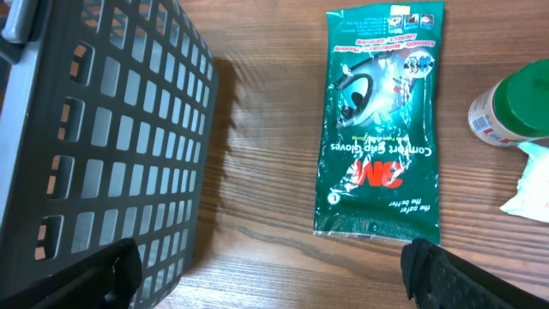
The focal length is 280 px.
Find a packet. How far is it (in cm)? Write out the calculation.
Position in the image: (378, 170)
Edge pixels: (323, 121), (433, 123)
Size in the image = √((433 − 323)² + (123 − 121)²) = 110 px
Actual size ≈ 12.6 cm
Depth = focal length × actual size / size in the image = 280 × 12.6 / 110 = 32.1 cm
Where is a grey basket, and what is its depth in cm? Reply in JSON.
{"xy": [111, 90], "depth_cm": 19.7}
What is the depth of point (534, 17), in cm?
32.3
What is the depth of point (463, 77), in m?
0.33
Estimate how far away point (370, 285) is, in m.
0.33
